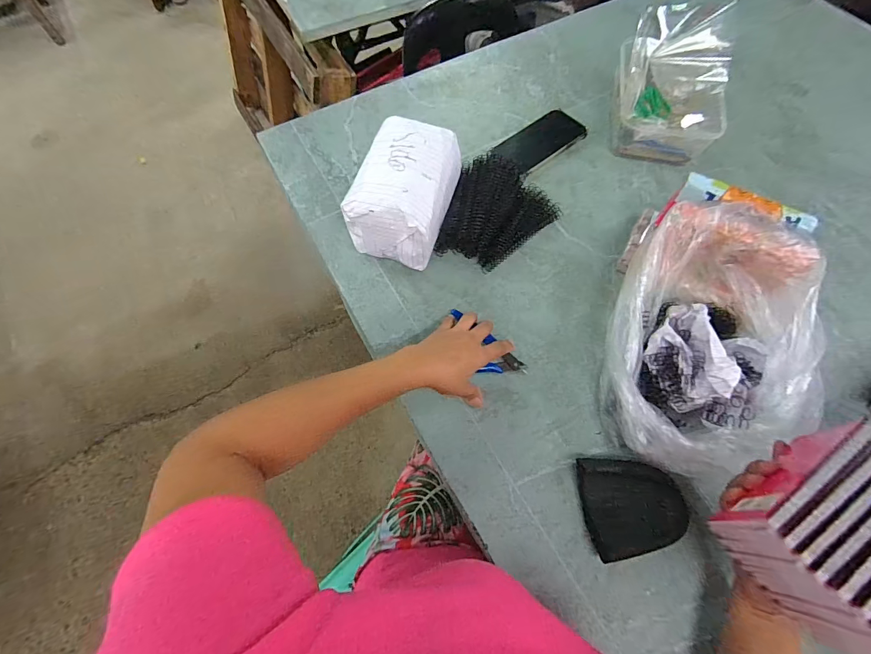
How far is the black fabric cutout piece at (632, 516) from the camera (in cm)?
40.2
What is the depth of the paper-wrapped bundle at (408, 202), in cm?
53.1
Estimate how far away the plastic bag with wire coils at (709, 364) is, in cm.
43.2
